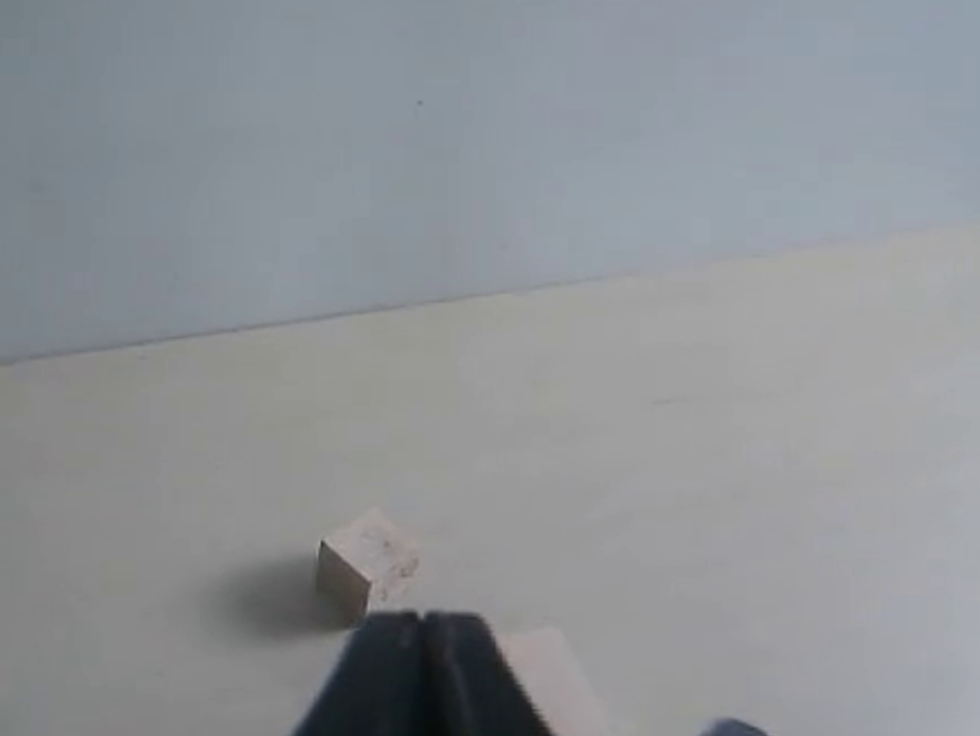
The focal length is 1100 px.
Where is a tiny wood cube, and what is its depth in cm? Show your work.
Position in the image: (368, 564)
Edge pixels: (322, 595), (413, 543)
Apparent size = √((413 − 322)² + (595 − 543)²) = 105 px
Real size ≈ 5.9 cm
Distance = focal length × real size / apparent size = 1100 × 5.9 / 105 = 61.8 cm
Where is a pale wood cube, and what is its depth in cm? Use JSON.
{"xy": [570, 710], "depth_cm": 49.0}
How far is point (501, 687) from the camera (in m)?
0.098
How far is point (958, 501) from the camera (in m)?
0.760
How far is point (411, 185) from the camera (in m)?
0.740
